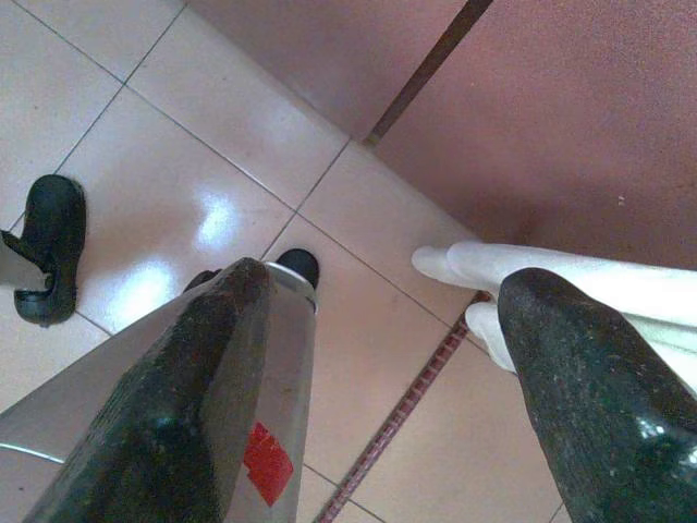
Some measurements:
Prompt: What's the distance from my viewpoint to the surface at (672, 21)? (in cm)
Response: 20

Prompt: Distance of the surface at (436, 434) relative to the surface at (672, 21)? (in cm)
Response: 63

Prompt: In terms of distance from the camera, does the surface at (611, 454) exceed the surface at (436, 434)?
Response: nope

